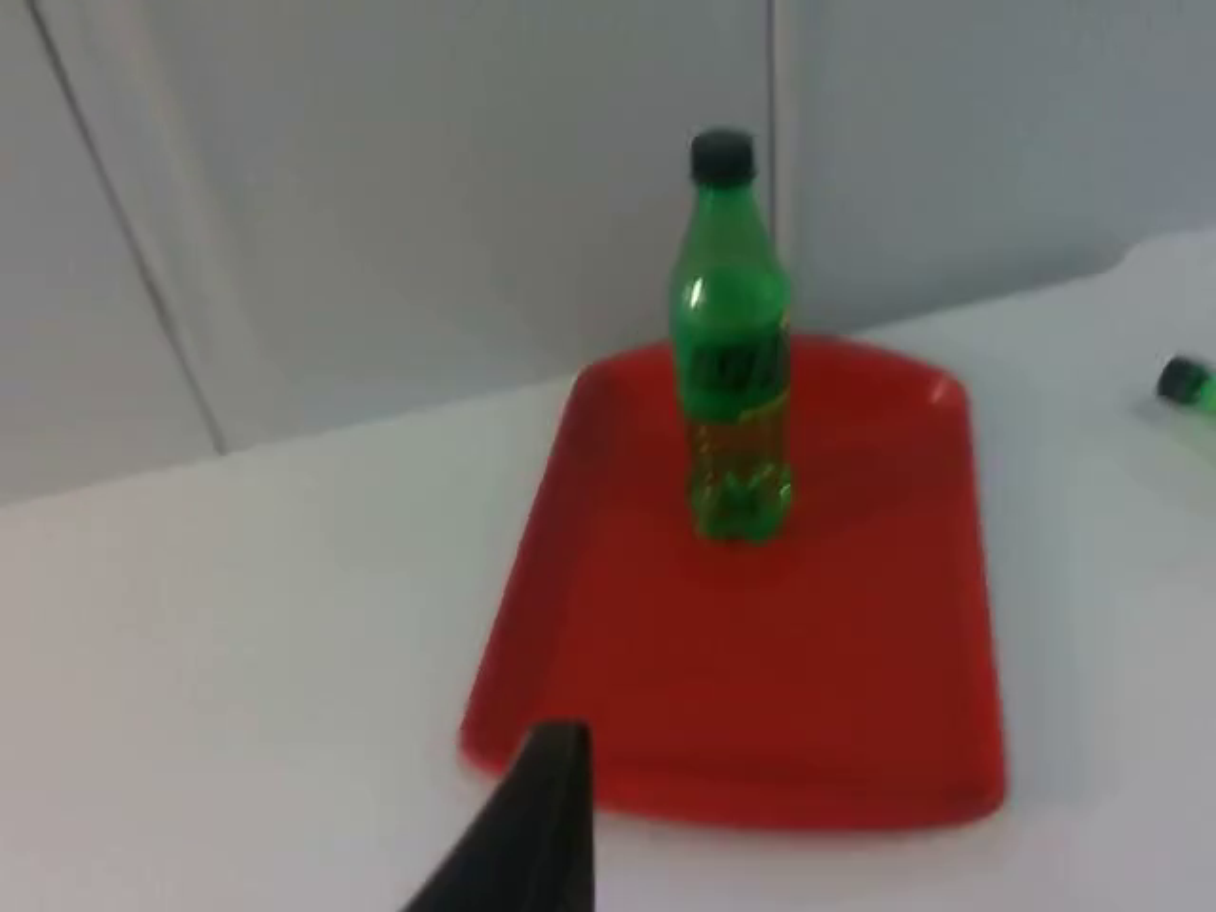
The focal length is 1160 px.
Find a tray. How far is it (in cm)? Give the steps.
Pixel: (760, 705)
Edge pixels: (508, 582), (985, 582)
Size in the image = 985 - 508 = 477 px
True size ≈ 25.4 cm
Distance = focal length × true size / size in the image = 1160 × 25.4 / 477 = 61.8 cm
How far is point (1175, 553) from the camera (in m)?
0.636
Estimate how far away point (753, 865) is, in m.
0.512
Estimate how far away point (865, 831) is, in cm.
51.9
